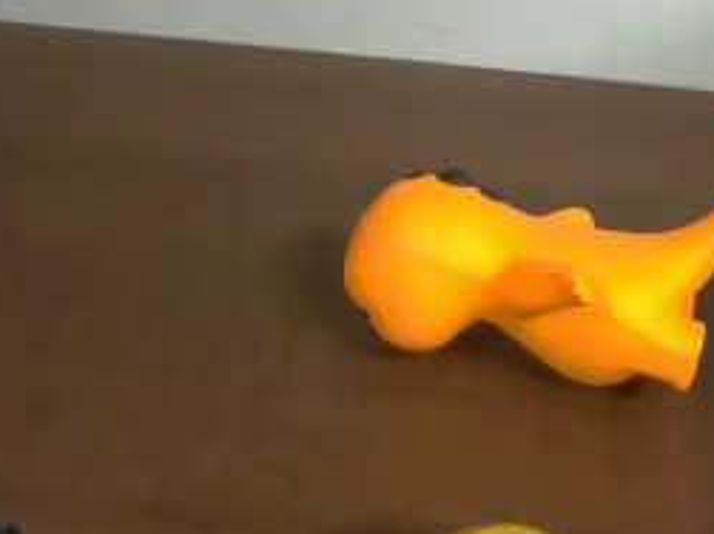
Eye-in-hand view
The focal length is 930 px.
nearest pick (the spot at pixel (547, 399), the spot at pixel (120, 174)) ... The spot at pixel (547, 399).
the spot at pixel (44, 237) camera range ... 438 millimeters.
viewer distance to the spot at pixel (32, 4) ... 642 millimeters.
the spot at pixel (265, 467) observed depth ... 323 millimeters.
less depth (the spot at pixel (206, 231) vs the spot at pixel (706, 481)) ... The spot at pixel (706, 481).
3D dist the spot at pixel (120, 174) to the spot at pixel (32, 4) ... 225 millimeters.
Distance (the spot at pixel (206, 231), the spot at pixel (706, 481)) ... 248 millimeters.
